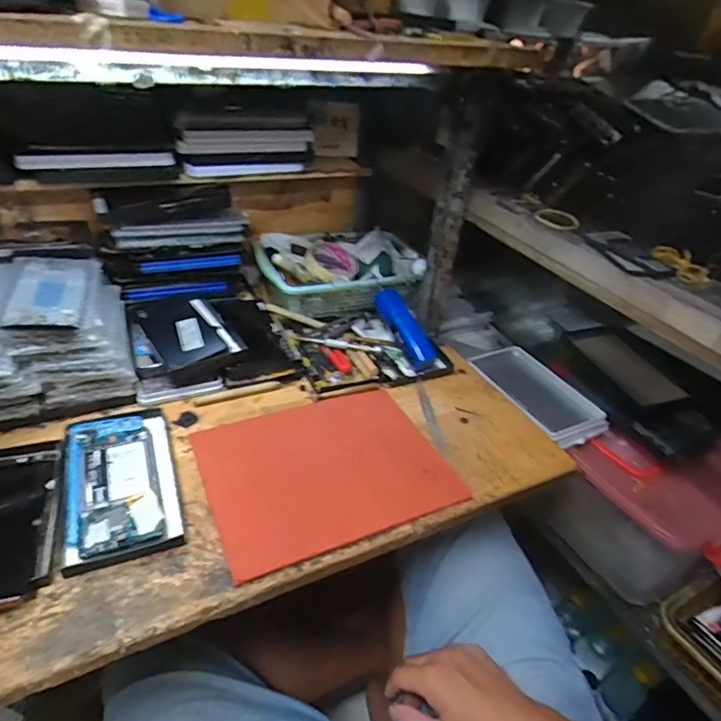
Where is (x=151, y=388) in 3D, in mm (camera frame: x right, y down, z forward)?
(-252, 34, 618)

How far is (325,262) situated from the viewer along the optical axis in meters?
0.845

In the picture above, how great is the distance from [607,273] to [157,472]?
1.590 ft

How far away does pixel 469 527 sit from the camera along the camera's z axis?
0.618 meters

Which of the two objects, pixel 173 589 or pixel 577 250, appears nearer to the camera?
pixel 173 589

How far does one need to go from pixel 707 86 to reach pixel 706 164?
0.598ft

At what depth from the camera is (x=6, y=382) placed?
0.519 metres

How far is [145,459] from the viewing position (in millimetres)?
522

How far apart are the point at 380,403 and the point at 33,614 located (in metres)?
0.384

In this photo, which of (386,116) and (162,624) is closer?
(162,624)

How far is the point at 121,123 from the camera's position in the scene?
2.358ft

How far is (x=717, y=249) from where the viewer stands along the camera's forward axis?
47.2cm

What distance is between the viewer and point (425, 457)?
57.0 centimetres

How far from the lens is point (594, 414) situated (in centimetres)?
66.8

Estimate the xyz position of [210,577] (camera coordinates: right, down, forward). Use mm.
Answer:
(-130, 188, 442)

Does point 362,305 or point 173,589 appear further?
point 362,305

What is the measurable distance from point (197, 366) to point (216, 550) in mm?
239

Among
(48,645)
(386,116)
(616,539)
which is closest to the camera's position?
(48,645)

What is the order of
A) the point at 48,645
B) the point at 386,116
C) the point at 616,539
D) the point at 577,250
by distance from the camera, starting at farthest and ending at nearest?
the point at 386,116 → the point at 616,539 → the point at 577,250 → the point at 48,645

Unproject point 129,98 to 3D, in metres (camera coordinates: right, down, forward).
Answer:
(-0.317, -0.360, 0.706)

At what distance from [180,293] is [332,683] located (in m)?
0.607

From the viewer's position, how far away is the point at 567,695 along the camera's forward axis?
1.593 ft

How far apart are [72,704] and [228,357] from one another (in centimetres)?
58.3
